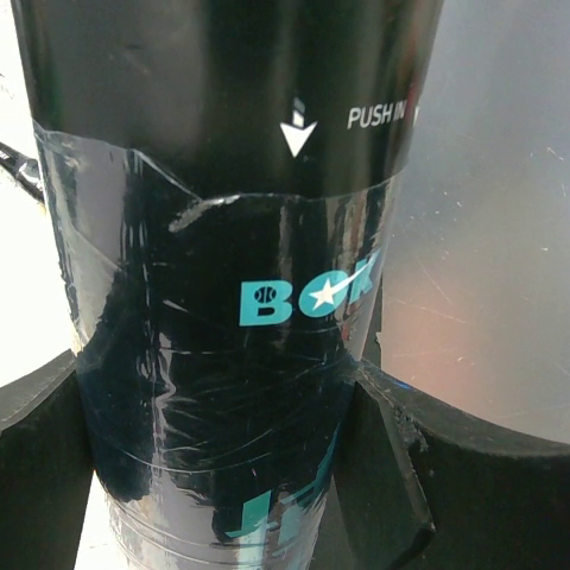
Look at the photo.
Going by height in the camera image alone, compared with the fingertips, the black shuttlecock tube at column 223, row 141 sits higher.
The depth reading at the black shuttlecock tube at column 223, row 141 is 5.6 centimeters.
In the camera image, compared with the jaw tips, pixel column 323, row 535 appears lower.
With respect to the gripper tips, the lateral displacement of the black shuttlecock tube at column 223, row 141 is 0.2 centimeters to the right.
